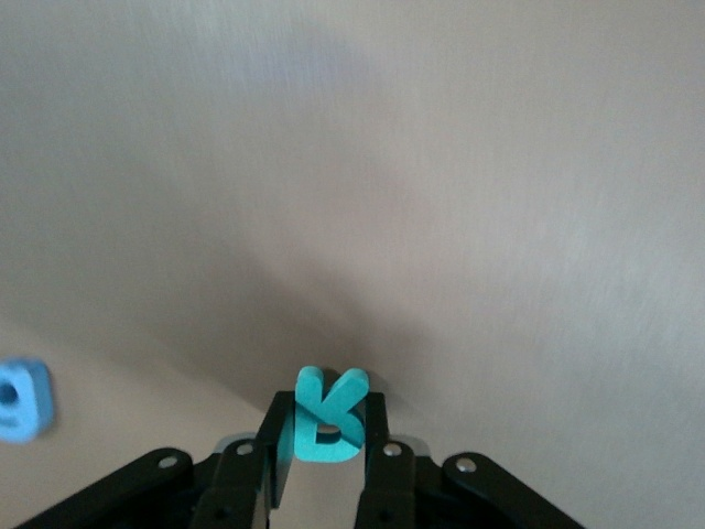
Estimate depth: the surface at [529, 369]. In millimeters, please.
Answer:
The depth is 157 millimeters.
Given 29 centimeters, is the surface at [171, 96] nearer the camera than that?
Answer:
yes
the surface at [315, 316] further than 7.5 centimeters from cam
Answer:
yes
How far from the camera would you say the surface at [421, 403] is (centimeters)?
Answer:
I'd say 16.3 centimeters.
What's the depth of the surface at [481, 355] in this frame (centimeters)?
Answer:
About 15.7 centimeters from the camera.
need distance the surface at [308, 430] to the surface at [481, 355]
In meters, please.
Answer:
About 0.068 meters apart.
